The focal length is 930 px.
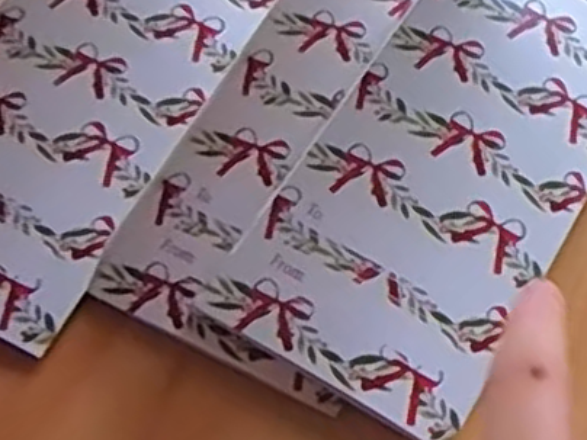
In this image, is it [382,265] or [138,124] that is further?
[138,124]

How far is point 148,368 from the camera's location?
0.286 m

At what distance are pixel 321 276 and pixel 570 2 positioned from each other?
130 mm

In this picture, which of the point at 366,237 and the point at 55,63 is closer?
the point at 366,237

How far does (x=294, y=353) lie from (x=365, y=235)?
41 mm

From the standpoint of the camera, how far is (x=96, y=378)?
0.942ft

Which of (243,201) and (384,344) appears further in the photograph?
(243,201)

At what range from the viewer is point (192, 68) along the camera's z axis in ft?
1.045

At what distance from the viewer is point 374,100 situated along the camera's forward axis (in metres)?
0.300

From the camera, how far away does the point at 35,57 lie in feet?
1.079

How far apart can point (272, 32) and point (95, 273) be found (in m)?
0.099

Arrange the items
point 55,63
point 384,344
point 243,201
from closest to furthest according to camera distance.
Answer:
1. point 384,344
2. point 243,201
3. point 55,63

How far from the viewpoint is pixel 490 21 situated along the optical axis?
1.013 feet

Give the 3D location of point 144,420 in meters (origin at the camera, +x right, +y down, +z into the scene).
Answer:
(-0.042, 0.058, 0.282)

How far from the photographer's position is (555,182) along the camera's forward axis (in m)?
0.286

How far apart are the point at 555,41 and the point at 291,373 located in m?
0.139

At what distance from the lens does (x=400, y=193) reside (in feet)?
0.937

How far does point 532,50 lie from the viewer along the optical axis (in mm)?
302

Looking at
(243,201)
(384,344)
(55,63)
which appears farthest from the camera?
(55,63)

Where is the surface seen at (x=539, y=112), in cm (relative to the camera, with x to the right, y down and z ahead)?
(8.0, -3.5, 29.4)

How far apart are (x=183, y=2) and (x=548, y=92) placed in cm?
12.9

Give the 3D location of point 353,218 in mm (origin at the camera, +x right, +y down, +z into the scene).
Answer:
(19, 0, 285)
